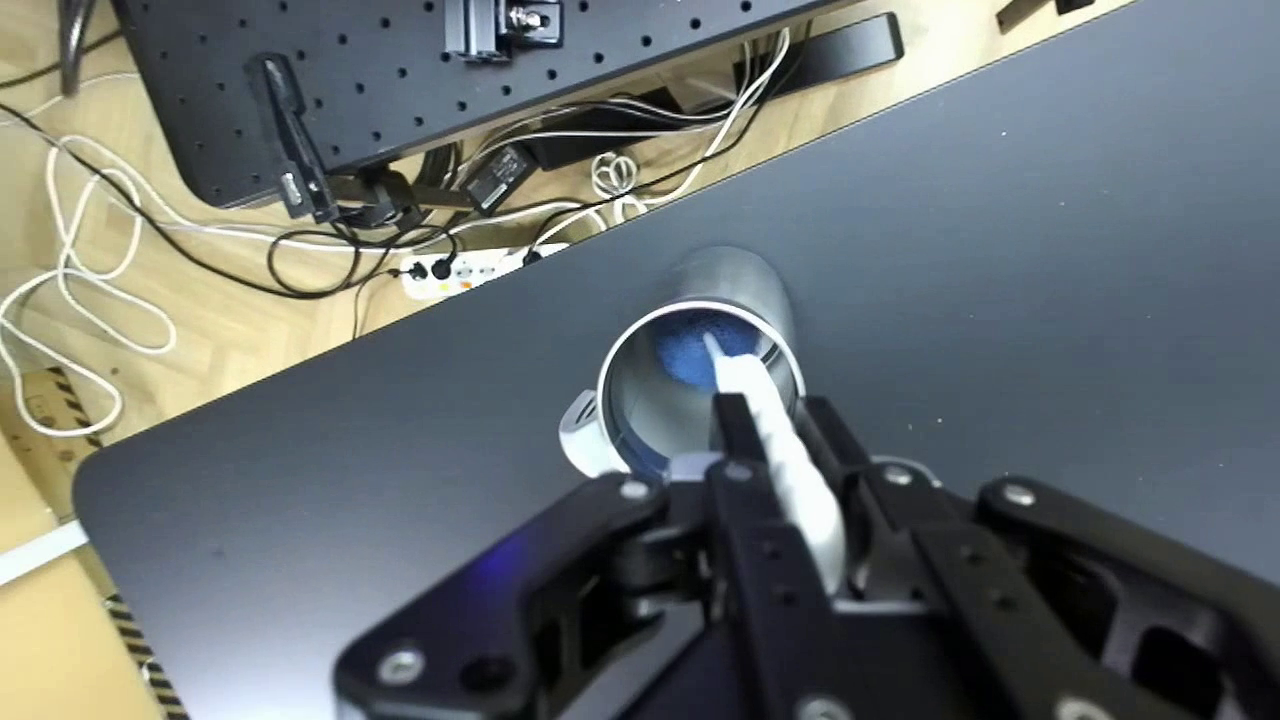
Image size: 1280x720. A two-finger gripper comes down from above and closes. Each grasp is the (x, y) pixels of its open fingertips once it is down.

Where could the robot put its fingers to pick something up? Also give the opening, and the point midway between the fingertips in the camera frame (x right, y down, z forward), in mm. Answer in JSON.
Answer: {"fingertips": [[258, 147], [349, 163]], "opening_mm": 62, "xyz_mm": [-216, -132, 467]}

